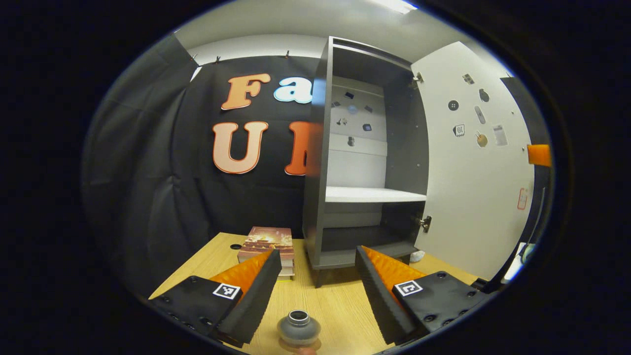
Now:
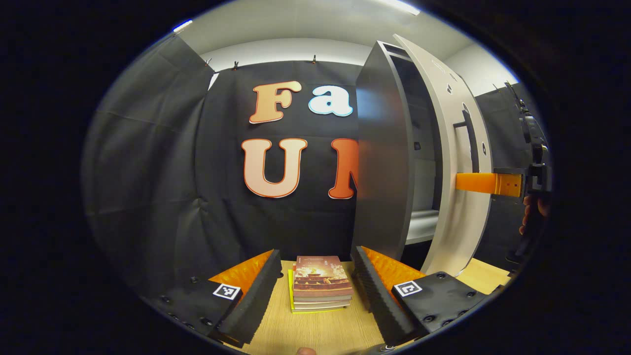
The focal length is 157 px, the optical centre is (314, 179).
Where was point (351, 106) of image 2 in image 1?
[311, 94]
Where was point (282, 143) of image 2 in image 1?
[246, 125]
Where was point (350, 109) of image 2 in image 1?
[310, 97]
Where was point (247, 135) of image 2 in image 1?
[218, 119]
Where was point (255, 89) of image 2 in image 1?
[230, 81]
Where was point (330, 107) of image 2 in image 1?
[293, 95]
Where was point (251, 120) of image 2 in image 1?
[223, 107]
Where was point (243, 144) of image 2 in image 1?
[214, 127]
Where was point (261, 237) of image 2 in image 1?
[225, 212]
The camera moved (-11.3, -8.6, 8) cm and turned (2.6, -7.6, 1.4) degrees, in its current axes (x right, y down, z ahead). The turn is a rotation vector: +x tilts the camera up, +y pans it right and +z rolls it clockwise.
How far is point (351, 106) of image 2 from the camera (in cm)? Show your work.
Match in image 1: (311, 94)
Lens distortion: too large to triangulate
Estimated depth ≈ 74.2 cm
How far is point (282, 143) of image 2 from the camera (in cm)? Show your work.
Match in image 1: (246, 125)
Lens distortion: too large to triangulate
Estimated depth ≈ 71.5 cm
